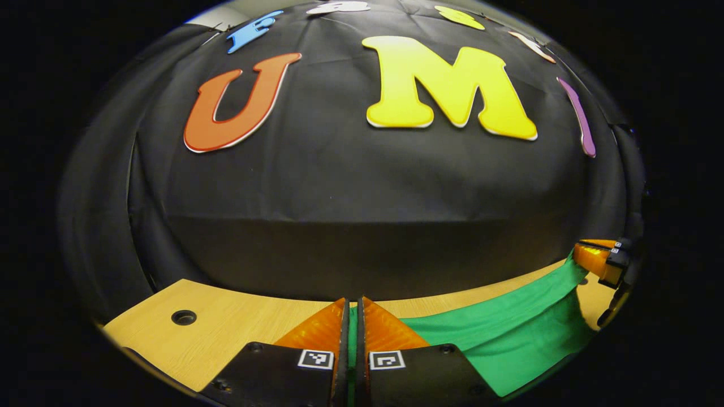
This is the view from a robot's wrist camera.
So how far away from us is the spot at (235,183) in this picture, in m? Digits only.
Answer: 0.265
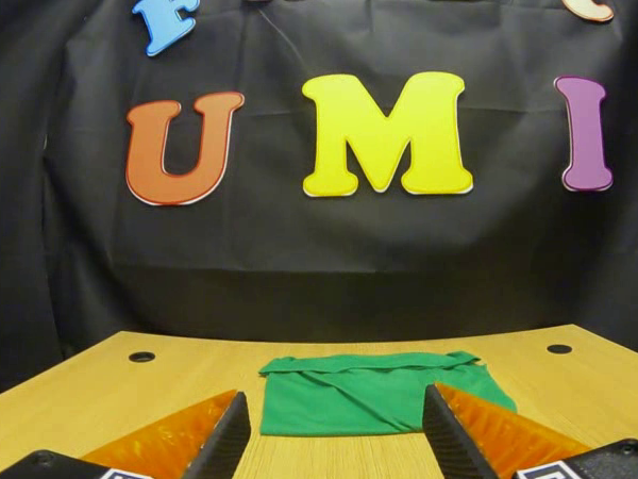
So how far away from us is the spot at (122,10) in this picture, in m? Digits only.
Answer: 0.699
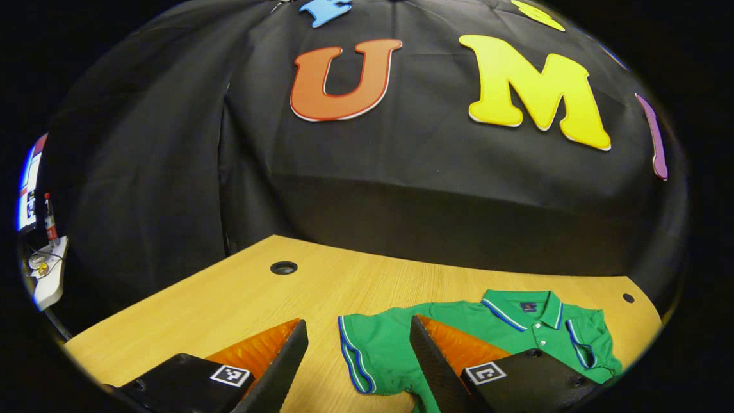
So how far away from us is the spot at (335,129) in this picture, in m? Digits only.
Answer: 0.438
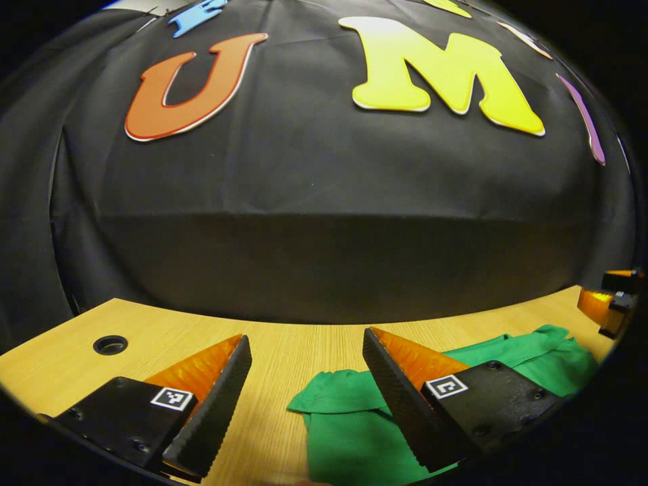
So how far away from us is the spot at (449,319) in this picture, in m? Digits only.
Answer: 0.302
